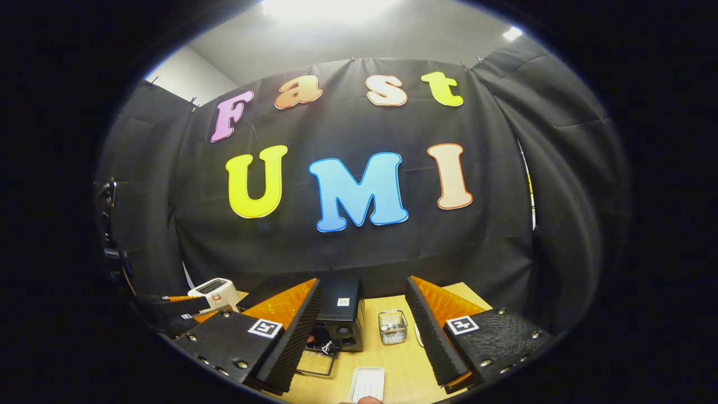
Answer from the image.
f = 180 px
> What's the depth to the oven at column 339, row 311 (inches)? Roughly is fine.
14
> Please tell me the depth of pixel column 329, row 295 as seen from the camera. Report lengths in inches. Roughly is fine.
17
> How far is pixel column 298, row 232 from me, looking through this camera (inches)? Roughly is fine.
26
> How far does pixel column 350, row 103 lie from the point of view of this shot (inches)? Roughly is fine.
26
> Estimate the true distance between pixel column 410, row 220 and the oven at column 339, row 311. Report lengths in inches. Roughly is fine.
18
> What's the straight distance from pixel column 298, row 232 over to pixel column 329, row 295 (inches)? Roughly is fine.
12
